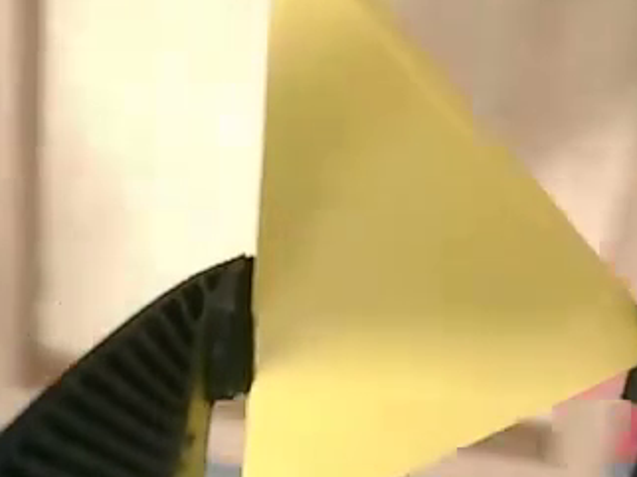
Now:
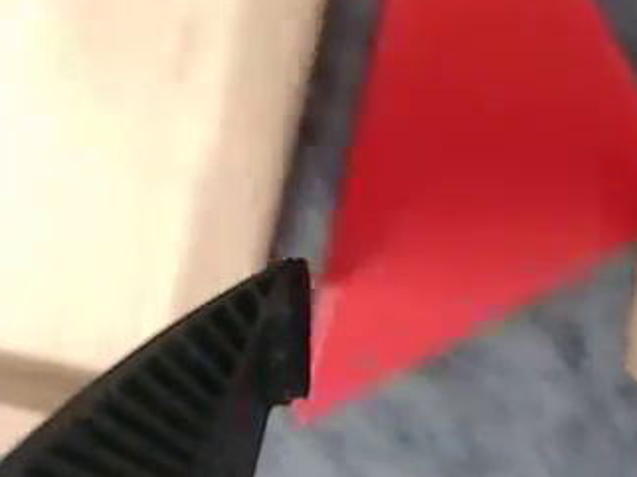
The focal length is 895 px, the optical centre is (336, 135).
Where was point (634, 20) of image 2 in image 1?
out of view
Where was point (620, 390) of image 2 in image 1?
out of view
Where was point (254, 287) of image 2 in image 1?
on the gripper
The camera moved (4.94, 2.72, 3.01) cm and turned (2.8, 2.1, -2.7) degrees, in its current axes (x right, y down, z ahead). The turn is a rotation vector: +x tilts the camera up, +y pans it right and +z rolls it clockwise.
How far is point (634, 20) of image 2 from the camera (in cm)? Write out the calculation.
Match in image 1: out of view, so can't triangulate
Depth ~ 12.4 cm
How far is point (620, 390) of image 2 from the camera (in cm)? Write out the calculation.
Match in image 1: out of view, so can't triangulate
Depth ~ 14.4 cm
